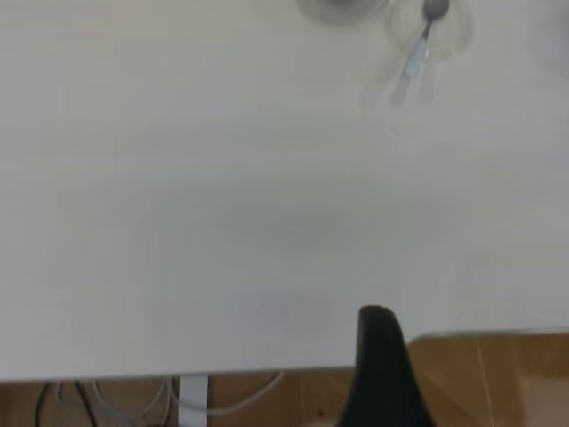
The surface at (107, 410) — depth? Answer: 62.7 in
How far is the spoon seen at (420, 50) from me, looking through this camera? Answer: 22.7 in
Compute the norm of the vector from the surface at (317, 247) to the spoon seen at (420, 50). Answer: 9.6 in
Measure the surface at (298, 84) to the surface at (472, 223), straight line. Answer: 8.8 in
